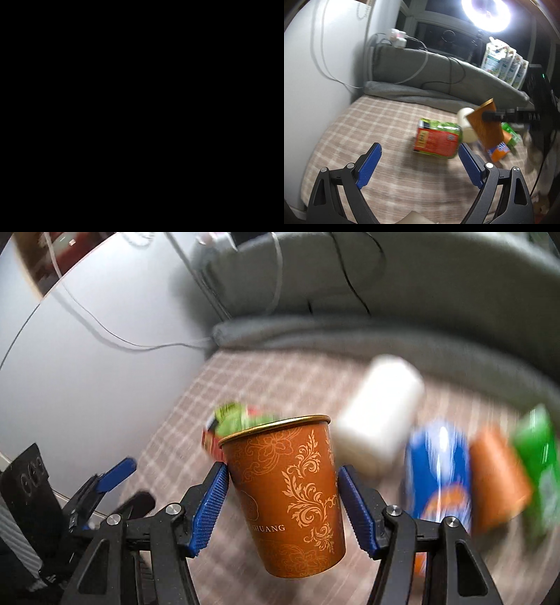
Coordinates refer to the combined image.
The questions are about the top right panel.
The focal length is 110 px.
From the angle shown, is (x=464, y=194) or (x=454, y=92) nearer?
(x=464, y=194)

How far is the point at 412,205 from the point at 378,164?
0.355 feet

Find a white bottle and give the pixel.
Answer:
(466, 127)

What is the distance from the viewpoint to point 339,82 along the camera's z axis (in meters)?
0.28

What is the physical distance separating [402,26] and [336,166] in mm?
1156

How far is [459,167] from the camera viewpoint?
225mm

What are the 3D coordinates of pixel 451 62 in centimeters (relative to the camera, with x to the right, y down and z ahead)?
(11.8, -19.3, 34.9)

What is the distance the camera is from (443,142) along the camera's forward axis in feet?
0.65

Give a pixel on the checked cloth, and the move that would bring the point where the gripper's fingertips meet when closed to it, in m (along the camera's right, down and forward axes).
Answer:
(370, 124), offset (-0.140, -0.007, 0.146)

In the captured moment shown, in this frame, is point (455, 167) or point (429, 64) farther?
point (429, 64)

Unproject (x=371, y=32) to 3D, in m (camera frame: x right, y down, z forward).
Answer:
(-0.213, -0.358, 0.320)

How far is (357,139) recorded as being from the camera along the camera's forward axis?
0.740ft

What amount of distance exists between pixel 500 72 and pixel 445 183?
0.60 metres

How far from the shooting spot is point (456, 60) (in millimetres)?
352

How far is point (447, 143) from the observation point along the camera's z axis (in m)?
0.20

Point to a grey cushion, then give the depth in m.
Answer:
(422, 75), 0.394 m

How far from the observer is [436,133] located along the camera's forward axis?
20.1cm

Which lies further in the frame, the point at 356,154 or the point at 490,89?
the point at 490,89

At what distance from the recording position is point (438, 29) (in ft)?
2.74

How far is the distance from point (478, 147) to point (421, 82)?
0.32 meters
